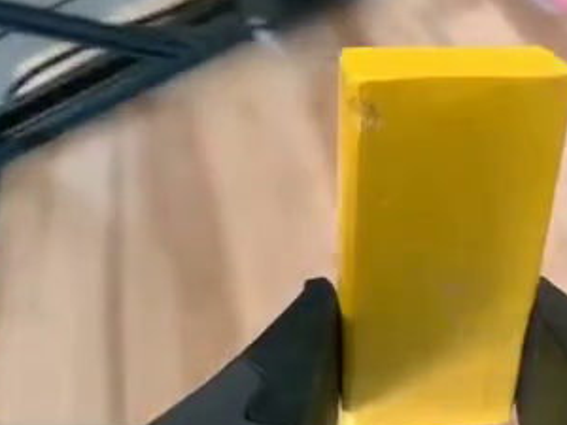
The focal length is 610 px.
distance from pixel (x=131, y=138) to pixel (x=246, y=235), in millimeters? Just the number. 197
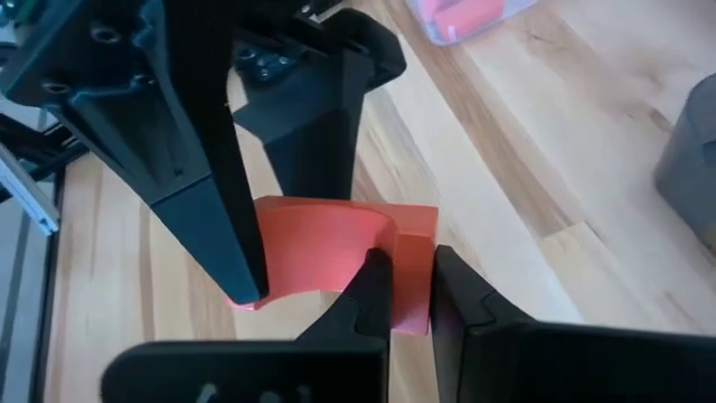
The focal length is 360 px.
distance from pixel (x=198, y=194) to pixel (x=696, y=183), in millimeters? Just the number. 270
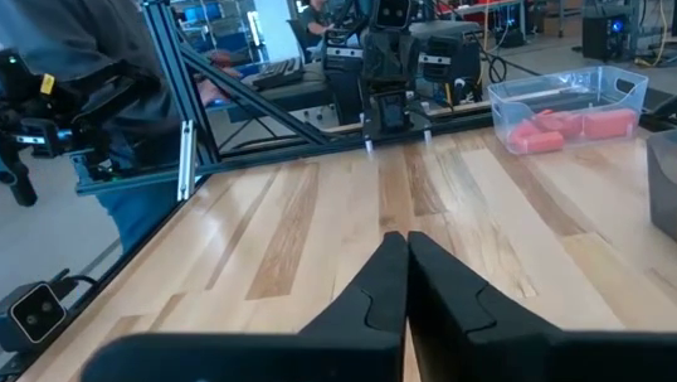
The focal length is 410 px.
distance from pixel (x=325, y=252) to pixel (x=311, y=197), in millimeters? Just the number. 159
